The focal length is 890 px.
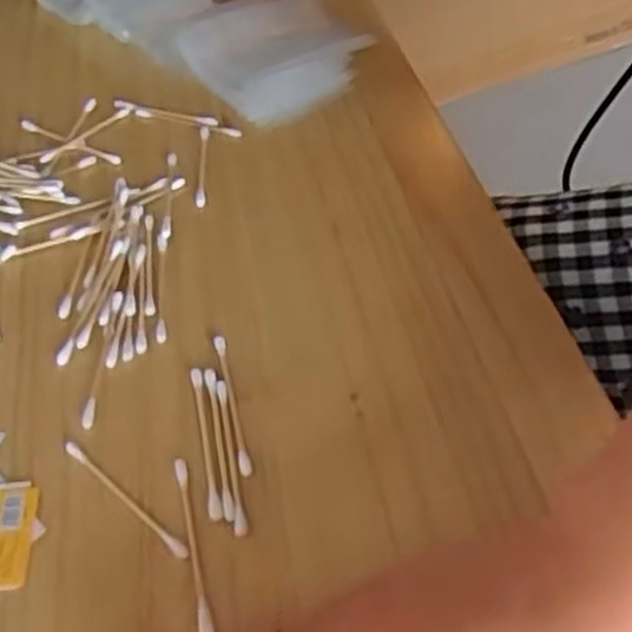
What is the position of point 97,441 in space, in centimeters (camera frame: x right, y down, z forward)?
(-8.9, 5.1, 36.6)

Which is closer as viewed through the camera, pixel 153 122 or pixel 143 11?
pixel 153 122

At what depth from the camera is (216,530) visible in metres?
0.338

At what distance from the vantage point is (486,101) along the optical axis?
1.638 m

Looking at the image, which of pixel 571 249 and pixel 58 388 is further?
pixel 571 249

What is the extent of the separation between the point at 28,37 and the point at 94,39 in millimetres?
79

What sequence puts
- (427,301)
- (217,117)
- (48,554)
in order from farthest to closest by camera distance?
(217,117) → (427,301) → (48,554)

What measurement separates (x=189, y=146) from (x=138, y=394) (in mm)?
190

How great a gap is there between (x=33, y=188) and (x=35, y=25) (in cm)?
23.7

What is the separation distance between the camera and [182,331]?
40.5 cm

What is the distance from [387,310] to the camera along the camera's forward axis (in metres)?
0.417

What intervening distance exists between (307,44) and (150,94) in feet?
0.358

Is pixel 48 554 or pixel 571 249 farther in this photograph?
pixel 571 249

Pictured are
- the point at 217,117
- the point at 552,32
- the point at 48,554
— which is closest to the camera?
the point at 48,554

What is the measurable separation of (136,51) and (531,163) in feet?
4.149

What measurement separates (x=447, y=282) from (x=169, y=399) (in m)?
0.141

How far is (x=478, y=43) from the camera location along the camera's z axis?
1469mm

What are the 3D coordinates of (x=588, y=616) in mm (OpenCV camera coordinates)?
(75, 82, 263)

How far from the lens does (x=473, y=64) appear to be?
151.0cm

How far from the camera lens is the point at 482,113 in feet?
5.440

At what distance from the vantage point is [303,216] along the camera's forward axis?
1.533ft

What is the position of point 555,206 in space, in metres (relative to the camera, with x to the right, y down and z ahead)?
(0.125, -0.057, 0.470)

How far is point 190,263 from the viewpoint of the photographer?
0.441 metres
